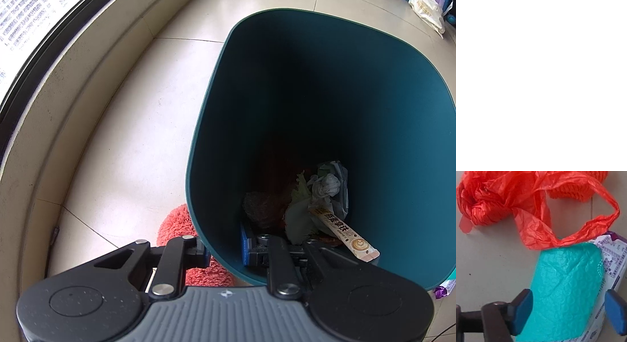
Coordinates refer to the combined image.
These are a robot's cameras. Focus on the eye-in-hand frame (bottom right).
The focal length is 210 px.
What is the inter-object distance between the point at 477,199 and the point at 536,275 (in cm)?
10.3

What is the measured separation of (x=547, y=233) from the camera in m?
0.224

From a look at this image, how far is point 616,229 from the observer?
0.272 metres

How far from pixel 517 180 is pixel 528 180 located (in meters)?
0.012

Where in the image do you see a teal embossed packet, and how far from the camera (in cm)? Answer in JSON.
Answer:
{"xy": [565, 290], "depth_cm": 21.2}

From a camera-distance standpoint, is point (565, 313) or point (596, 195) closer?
point (565, 313)

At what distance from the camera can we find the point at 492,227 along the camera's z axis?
26.0 centimetres

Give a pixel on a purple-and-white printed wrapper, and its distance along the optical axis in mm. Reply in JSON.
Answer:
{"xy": [614, 261], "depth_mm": 224}

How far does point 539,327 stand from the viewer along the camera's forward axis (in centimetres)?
21.8

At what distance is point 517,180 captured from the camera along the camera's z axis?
20.8 cm

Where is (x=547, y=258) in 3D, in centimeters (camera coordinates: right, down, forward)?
(0.6, 0.1, 22.4)

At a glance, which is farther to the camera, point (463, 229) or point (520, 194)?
point (463, 229)

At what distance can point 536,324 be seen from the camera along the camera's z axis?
0.220m

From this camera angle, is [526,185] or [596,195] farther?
[596,195]

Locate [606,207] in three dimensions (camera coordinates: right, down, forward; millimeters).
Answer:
(88, -66, 279)

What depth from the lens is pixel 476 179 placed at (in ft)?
0.694

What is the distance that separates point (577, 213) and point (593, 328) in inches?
5.81

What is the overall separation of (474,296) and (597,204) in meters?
0.197

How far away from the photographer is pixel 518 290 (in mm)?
249

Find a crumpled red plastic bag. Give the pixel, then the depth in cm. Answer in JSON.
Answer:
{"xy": [499, 186], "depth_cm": 20.7}
